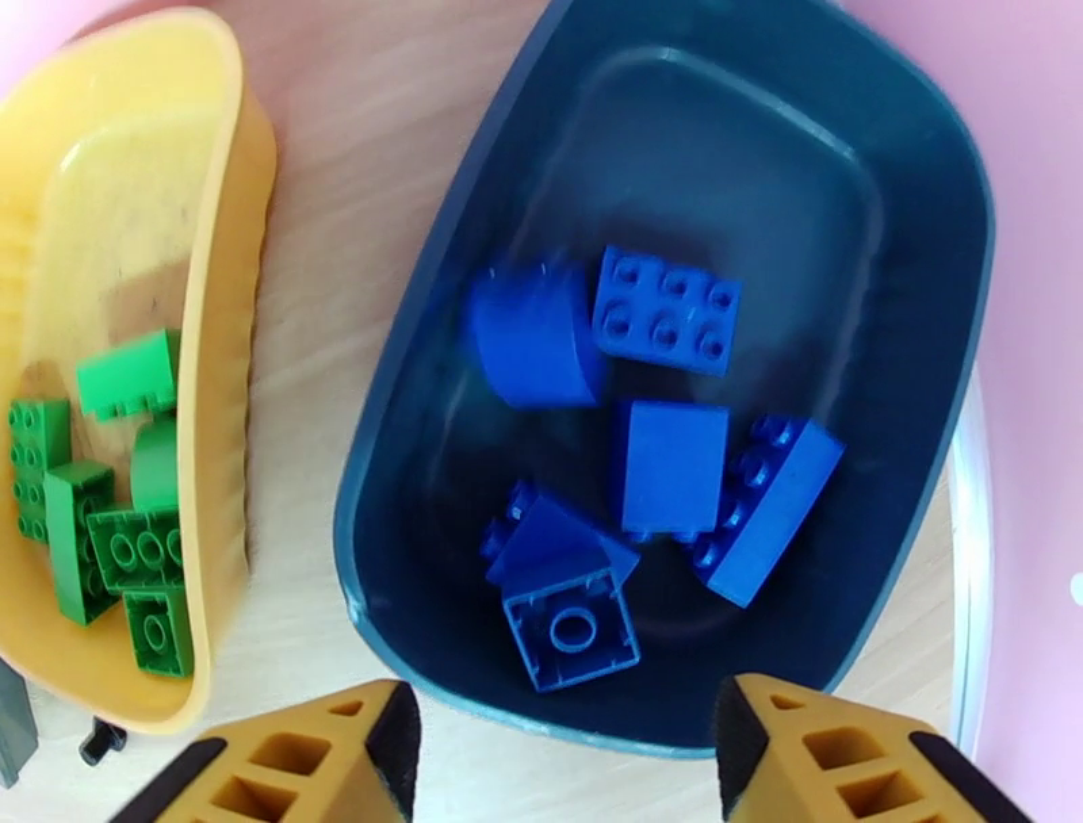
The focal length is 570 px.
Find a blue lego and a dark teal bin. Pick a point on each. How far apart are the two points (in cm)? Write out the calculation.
Blue lego: at (659, 313), depth: about 17.5 cm
Dark teal bin: at (753, 141), depth: about 19.3 cm
Difference in the image plane: about 8.8 cm
Depth difference = 19.3 - 17.5 = 1.8 cm
Total distance = sqrt(difference in the image plane^2 + depth difference^2) = sqrt(8.8^2 + 1.8^2) = 9.0 cm
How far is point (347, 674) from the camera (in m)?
0.205
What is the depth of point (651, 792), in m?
0.227
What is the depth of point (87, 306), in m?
0.171
